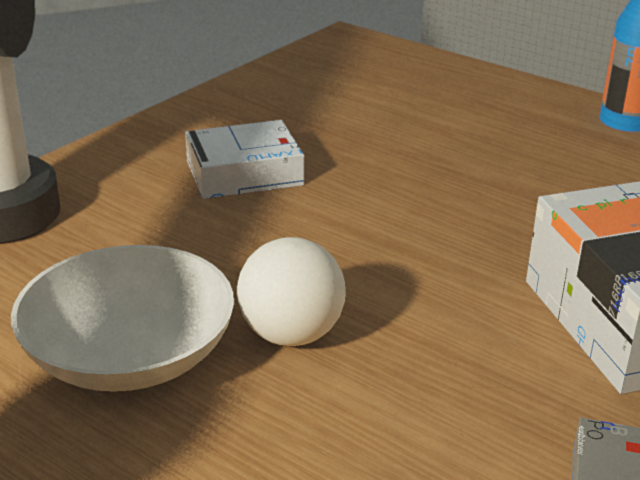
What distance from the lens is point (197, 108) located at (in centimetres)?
92.1

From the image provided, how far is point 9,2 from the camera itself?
0.652 meters

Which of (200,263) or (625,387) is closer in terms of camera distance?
(625,387)

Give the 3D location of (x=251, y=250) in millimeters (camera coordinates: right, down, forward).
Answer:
(-49, 8, 718)

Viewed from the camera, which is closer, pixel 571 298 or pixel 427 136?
pixel 571 298

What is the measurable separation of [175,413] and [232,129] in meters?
0.312

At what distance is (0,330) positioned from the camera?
636 millimetres

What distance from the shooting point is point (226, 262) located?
0.705 meters

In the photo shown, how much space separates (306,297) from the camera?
586 millimetres

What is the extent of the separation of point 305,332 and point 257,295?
36 mm

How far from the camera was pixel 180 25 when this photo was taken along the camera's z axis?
333.6 cm

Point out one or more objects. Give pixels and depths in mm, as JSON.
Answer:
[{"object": "ball", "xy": [291, 291], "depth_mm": 585}, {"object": "bowl", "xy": [123, 316], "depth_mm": 643}]

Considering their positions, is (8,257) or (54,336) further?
(8,257)

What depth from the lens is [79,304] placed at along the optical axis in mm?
638

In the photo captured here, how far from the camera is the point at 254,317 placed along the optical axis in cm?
59.7

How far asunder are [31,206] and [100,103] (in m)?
2.160

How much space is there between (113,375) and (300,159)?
294 mm

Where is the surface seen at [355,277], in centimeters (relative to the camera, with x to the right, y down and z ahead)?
(2.4, 2.6, 69.1)
